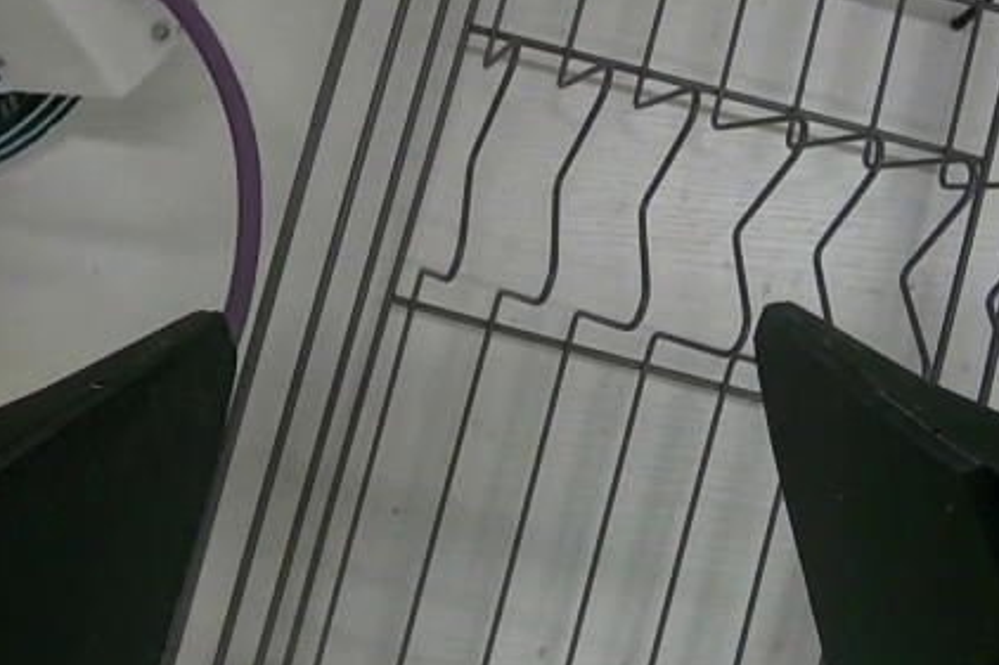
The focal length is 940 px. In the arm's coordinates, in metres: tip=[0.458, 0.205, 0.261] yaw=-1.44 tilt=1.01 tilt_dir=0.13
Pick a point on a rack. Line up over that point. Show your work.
Rack: pixel (723, 27)
Where the gripper would land: (523, 332)
Error right in the picture ≈ 0.083 m
Error up in the picture ≈ 0.121 m
Picture right, in the arm's axes = (cos(yaw), sin(yaw)) = (cos(-1.44), sin(-1.44)) = (0.130, -0.991)
Picture up, in the arm's axes = (-sin(yaw), cos(yaw)) = (0.991, 0.130)
Move = error right × picture right + error up × picture up = 0.083 × (0.130, -0.991) + 0.121 × (0.991, 0.130) = (0.131, -0.067) m
Goal = tip + move = (0.458, 0.205) + (0.131, -0.067) = (0.589, 0.138) m
Length of the move = √(0.131² + (-0.067)²) = 0.147 m
Lined up before the move (within 0.02 m)? 0.147 ≥ 0.02, so no
